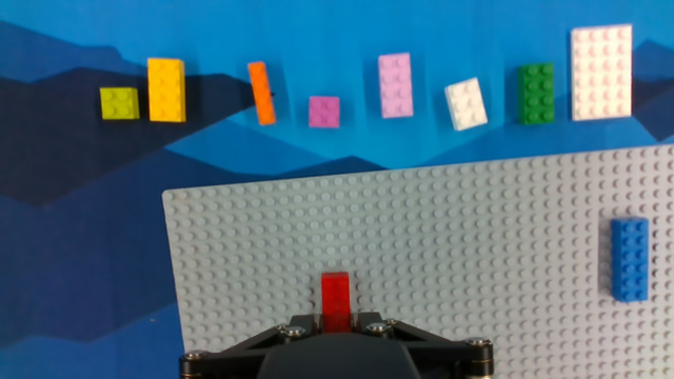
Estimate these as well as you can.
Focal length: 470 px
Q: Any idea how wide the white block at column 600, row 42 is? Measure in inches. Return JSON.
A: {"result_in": 1.3}
